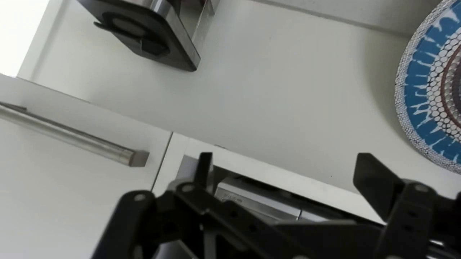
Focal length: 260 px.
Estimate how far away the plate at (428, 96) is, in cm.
53.1
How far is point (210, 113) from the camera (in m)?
0.651
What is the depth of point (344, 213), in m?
0.259
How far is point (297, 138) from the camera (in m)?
0.620
